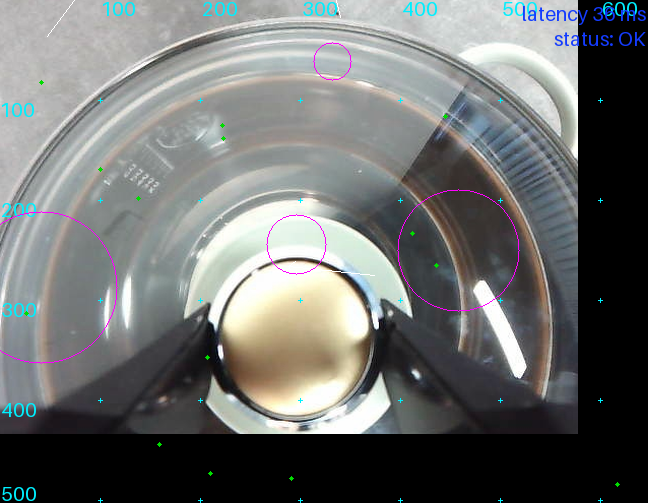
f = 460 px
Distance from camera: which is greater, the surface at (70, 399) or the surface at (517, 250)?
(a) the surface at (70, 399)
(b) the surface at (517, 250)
(b)
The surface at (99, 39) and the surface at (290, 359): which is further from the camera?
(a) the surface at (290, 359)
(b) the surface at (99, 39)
(b)
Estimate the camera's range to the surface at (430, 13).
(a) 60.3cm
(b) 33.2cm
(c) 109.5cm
(b)
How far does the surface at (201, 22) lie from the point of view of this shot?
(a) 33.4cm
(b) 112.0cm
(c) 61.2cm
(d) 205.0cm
(a)
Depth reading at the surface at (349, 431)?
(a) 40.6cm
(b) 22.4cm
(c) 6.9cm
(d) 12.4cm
(d)
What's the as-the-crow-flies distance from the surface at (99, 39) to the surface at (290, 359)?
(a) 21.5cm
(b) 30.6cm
(b)
